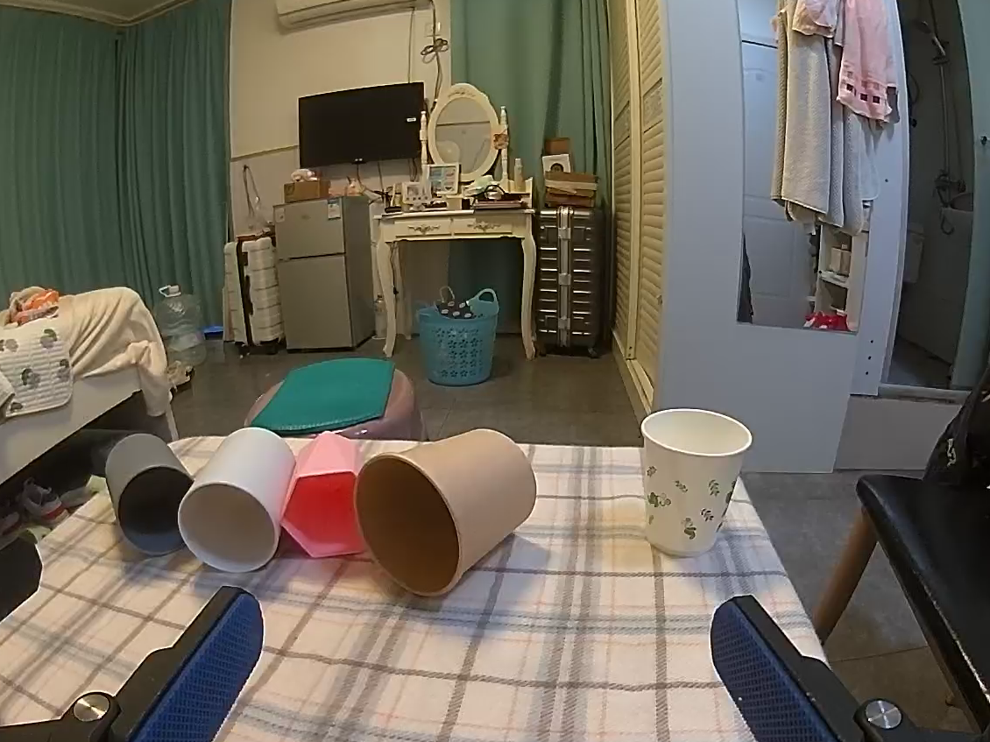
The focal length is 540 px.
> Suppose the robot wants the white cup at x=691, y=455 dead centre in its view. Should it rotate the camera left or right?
right
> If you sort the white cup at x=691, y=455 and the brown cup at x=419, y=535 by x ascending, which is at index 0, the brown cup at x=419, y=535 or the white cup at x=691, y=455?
the brown cup
